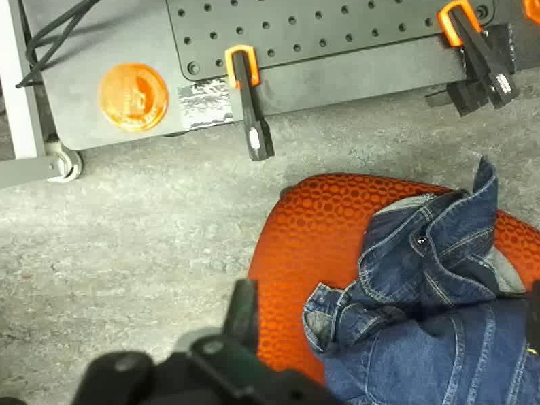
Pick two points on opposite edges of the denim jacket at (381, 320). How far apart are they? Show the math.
Actual size ≈ 26.3 cm
Endpoints: (308, 341), (498, 289)
Apparent size = √((498 - 308)² + (341 - 289)²) = 197 px
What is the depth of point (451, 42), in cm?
47.7
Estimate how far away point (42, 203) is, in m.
1.245
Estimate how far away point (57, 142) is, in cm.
113.3
